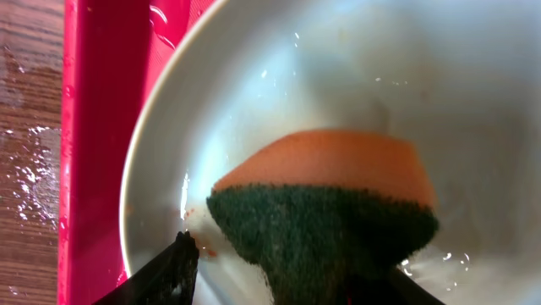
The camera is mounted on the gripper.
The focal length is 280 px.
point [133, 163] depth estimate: 75 millimetres
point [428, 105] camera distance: 81 millimetres
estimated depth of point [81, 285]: 94 millimetres
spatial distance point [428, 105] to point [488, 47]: 21 millimetres
